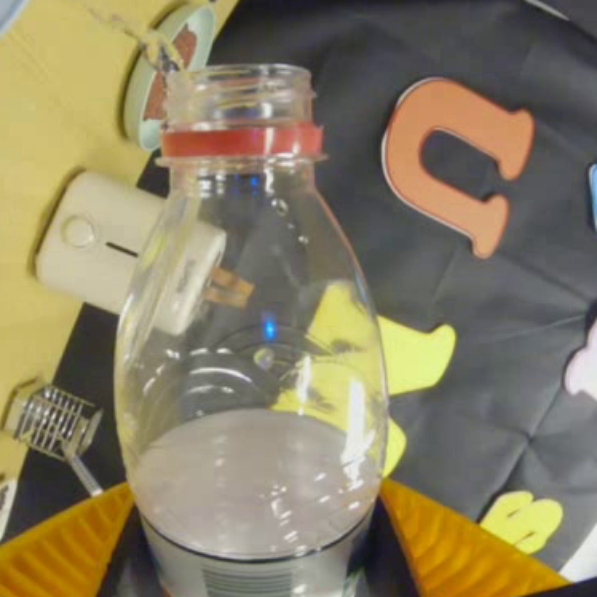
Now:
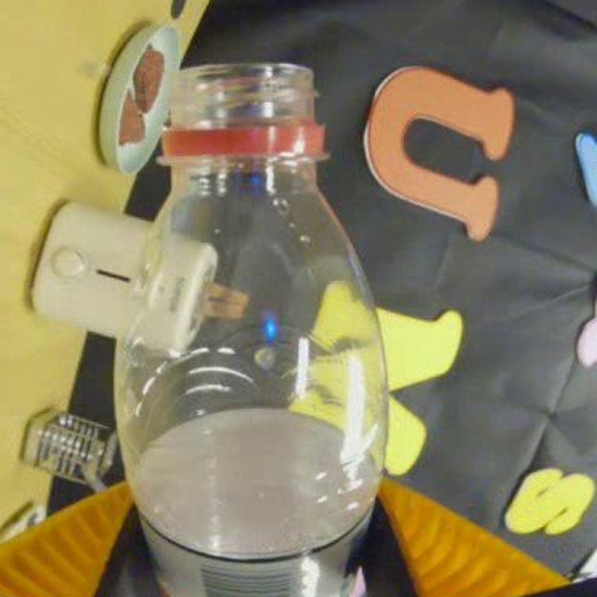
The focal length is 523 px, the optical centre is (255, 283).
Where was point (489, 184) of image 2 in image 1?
[499, 203]
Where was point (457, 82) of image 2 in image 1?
[480, 98]
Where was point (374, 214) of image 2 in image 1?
[382, 221]
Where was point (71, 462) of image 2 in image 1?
[51, 437]
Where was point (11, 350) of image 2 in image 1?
[8, 315]
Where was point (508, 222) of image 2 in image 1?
[513, 243]
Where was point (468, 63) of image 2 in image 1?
[494, 81]
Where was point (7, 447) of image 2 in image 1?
out of view
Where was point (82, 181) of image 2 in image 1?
[101, 151]
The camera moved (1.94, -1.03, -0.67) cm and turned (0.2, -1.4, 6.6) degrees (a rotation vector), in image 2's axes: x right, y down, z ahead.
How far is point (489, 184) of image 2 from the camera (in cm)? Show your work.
In image 1: (499, 203)
Lens distortion: too large to triangulate
Depth by eye: about 91.0 cm
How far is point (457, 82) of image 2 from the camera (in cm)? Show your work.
In image 1: (480, 98)
Lens distortion: too large to triangulate
Depth by eye: about 90.1 cm
